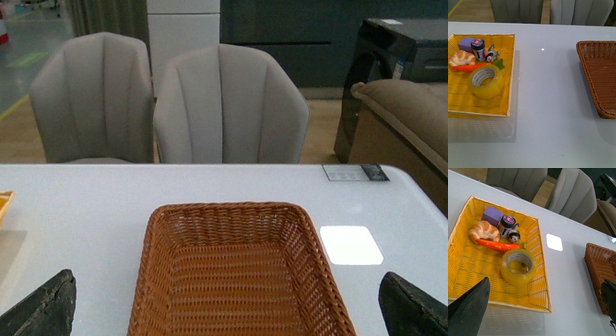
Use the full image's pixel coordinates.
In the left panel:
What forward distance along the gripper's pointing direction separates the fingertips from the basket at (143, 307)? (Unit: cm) approx. 22.7 centimetres
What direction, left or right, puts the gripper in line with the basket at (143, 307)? left
